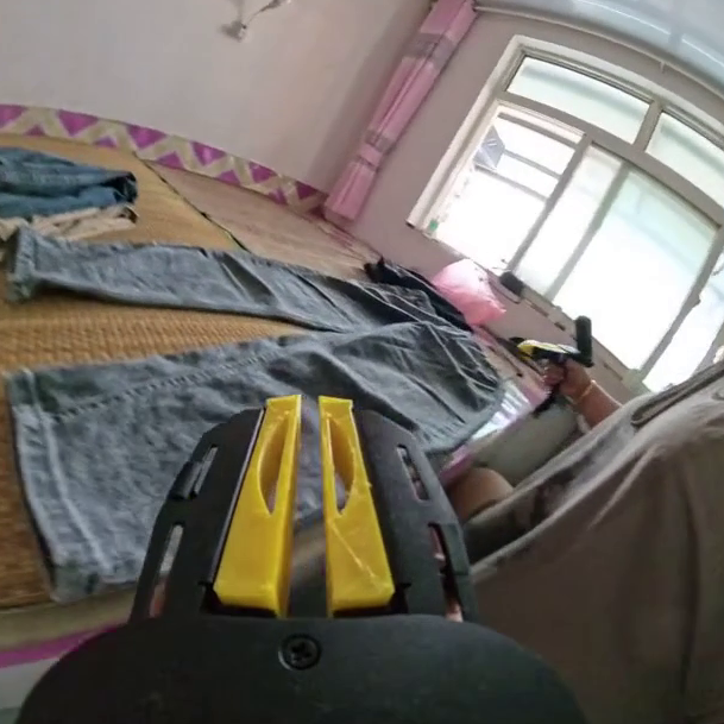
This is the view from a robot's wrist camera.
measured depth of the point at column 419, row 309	3.1 feet
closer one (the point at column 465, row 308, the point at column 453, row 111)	the point at column 465, row 308
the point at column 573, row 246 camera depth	5.7 feet
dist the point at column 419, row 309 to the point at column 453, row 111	6.3 feet
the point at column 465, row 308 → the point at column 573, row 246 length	3.2 feet
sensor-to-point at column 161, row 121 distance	4.5 feet
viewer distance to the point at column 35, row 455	0.4 feet
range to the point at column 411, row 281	3.7 feet
